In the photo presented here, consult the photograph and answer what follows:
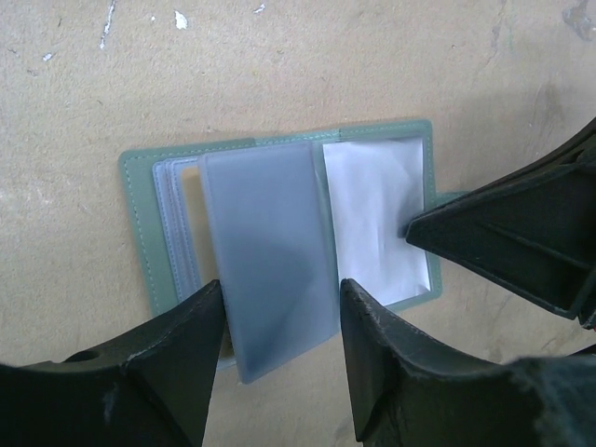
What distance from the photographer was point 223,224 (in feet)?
0.45

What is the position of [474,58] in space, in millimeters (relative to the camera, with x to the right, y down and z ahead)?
(104, -102, 217)

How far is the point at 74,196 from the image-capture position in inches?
5.63

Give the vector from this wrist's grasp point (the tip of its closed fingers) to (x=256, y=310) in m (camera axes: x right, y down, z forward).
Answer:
(-0.011, 0.009, 0.000)

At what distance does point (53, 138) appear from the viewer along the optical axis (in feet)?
0.46

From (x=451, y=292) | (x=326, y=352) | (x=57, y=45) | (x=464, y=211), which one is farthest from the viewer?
(x=451, y=292)

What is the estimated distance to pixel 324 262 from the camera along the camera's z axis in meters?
0.17

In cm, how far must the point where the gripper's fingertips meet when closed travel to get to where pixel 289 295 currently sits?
1.2

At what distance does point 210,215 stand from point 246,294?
3.4 cm

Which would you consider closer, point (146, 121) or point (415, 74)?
point (146, 121)

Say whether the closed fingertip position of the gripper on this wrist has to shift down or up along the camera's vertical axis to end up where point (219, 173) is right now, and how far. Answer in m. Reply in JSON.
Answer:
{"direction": "up", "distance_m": 0.045}

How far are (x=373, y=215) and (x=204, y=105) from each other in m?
0.10

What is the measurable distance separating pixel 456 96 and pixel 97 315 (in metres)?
0.22

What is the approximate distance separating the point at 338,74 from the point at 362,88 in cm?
1.5

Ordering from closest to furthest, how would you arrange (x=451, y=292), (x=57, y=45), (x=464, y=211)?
(x=57, y=45)
(x=464, y=211)
(x=451, y=292)

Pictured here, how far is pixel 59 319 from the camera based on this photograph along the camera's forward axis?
14.5 cm

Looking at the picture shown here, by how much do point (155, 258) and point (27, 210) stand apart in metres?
0.05

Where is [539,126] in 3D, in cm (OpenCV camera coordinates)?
(16.2, -6.8, 24.4)

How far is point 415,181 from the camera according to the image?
0.21 metres

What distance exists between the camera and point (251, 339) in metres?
0.15

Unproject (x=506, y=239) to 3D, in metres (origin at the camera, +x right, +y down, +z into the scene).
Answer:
(0.093, 0.006, 0.165)

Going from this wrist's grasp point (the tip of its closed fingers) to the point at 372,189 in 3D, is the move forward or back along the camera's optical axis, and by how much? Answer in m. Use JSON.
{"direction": "forward", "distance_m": 0.048}

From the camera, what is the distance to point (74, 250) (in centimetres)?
14.5

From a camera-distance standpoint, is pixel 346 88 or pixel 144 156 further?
pixel 346 88

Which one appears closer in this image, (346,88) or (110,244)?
(110,244)

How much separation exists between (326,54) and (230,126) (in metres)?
0.06

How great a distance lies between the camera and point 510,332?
251 mm
